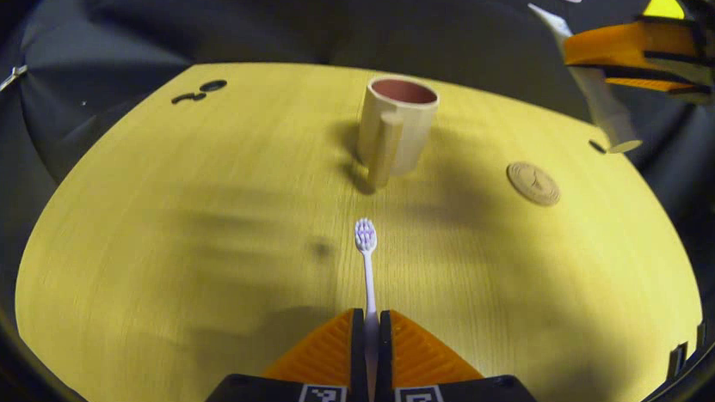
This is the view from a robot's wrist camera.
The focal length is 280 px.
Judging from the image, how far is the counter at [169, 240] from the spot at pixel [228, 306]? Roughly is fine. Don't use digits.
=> ten centimetres
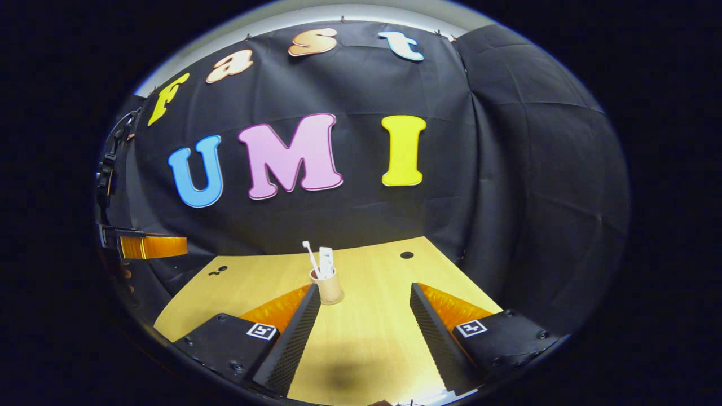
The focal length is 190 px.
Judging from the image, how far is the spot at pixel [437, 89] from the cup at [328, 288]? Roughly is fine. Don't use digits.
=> ninety centimetres
